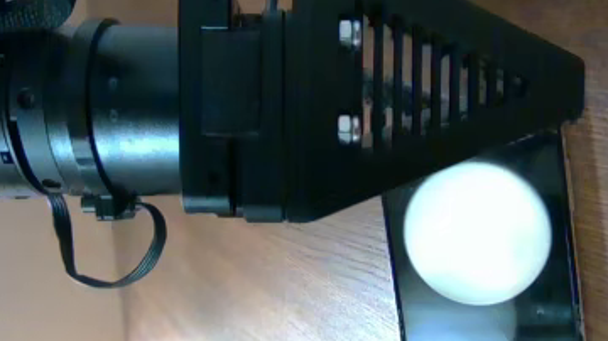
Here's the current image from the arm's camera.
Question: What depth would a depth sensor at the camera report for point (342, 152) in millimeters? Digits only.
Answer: 124

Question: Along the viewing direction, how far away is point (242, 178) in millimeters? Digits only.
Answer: 126

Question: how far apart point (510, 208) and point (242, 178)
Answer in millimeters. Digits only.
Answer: 128

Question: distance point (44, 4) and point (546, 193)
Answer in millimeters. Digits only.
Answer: 185

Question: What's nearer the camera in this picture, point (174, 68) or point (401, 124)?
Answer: point (401, 124)

